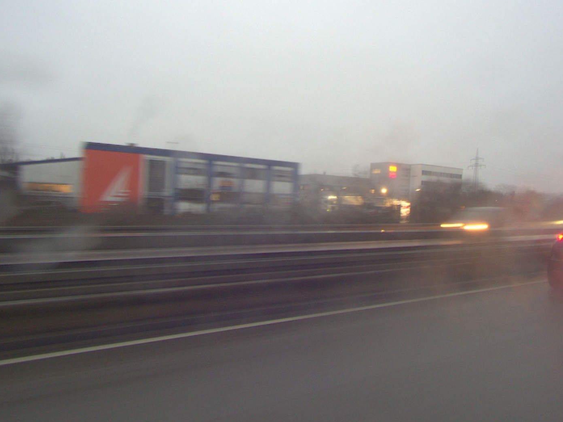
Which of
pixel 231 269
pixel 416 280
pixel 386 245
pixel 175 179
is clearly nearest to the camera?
pixel 231 269

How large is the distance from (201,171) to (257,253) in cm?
4042

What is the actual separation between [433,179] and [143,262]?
30091 millimetres

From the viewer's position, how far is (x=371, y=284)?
7346 mm

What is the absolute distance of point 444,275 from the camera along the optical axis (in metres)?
8.54

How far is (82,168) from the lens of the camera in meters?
40.2

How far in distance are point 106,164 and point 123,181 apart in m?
2.39

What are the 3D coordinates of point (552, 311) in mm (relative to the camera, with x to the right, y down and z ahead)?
(4366, 1553, 6544)

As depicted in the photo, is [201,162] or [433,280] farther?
[201,162]

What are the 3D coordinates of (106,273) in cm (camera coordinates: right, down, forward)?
(-234, 79, 524)

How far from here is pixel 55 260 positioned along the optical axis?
220 inches

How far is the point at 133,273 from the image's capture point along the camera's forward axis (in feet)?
17.8

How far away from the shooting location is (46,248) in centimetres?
507

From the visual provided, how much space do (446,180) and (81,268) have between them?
105ft

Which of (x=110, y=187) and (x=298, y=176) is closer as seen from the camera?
(x=110, y=187)

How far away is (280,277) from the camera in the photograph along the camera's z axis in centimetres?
741

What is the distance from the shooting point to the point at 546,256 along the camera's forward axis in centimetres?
671

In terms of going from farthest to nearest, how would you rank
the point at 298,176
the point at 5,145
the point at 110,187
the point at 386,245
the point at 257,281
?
the point at 298,176 → the point at 110,187 → the point at 5,145 → the point at 386,245 → the point at 257,281

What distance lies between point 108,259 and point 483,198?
35766 millimetres

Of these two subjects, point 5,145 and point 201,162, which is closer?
point 5,145

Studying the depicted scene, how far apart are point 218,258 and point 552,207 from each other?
556 centimetres

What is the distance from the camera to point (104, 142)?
40986mm

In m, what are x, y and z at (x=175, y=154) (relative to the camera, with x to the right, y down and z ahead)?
(-11.99, -6.19, 44.68)
